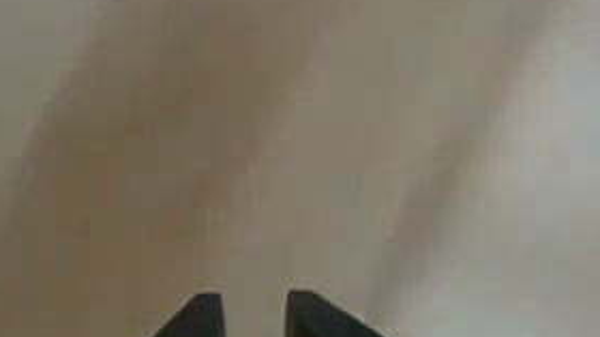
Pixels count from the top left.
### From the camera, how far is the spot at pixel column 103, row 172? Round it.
6 in

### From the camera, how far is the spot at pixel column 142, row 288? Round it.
6 in

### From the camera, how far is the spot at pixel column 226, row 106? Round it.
6 in

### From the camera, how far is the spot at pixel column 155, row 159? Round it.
6 in

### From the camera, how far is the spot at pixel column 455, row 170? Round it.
8 in

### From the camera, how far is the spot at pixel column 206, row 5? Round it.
6 in

